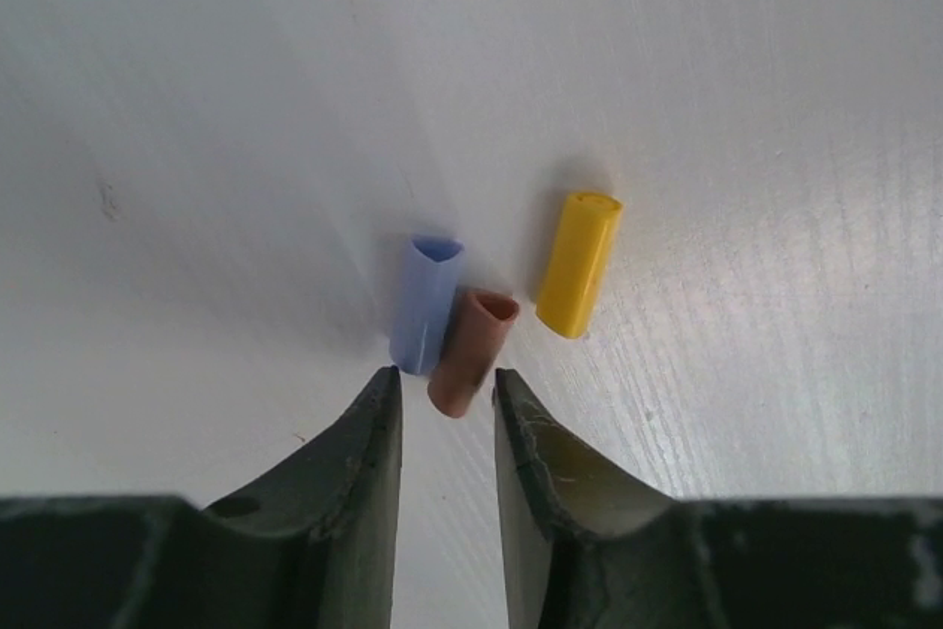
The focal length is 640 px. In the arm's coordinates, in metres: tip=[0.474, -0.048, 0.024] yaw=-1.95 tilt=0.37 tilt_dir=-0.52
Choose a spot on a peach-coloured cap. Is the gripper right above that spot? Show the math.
Peach-coloured cap: pixel (486, 308)
Where the gripper would land: (449, 374)
Offset right in the image ≈ 0.009 m
Offset up in the image ≈ 0.015 m
Image right, in the arm's axes = (cos(yaw), sin(yaw)) = (cos(-1.95), sin(-1.95)) = (-0.370, -0.929)
Image up, in the arm's axes = (-sin(yaw), cos(yaw)) = (0.929, -0.370)
Move = offset right × image right + offset up × image up = 0.009 × (-0.370, -0.929) + 0.015 × (0.929, -0.370) = (0.011, -0.014) m
Target = tip + move = (0.474, -0.048) + (0.011, -0.014) = (0.485, -0.062) m
Length of the move = √(0.011² + (-0.014)²) = 0.018 m
Lined up (within 0.02 m)? 0.018 < 0.02, so yes
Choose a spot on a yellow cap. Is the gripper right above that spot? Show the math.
Yellow cap: pixel (591, 209)
Where the gripper would land: (449, 374)
Offset right in the image ≈ 0.030 m
Offset up in the image ≈ 0.041 m
Image right, in the arm's axes = (cos(yaw), sin(yaw)) = (cos(-1.95), sin(-1.95)) = (-0.370, -0.929)
Image up, in the arm's axes = (-sin(yaw), cos(yaw)) = (0.929, -0.370)
Move = offset right × image right + offset up × image up = 0.030 × (-0.370, -0.929) + 0.041 × (0.929, -0.370) = (0.027, -0.043) m
Target = tip + move = (0.474, -0.048) + (0.027, -0.043) = (0.501, -0.091) m
Length of the move = √(0.027² + (-0.043)²) = 0.051 m
Lined up (within 0.02 m)? 0.051 ≥ 0.02, so no
